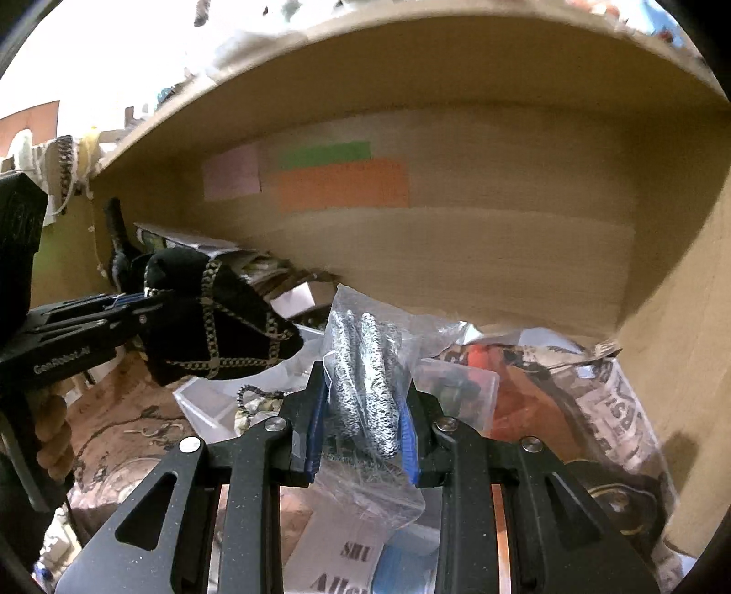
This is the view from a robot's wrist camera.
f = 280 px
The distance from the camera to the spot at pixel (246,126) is 287 millimetres.
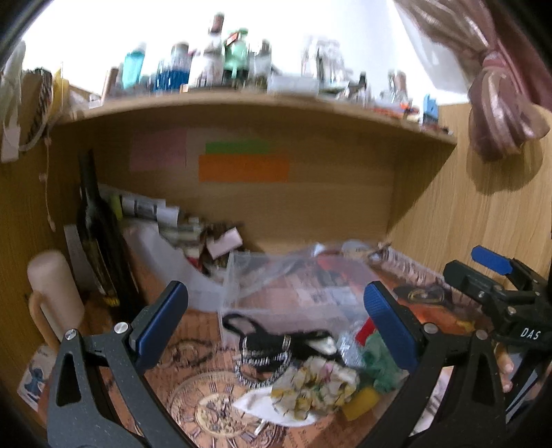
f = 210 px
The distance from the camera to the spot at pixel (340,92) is 256 millimetres.
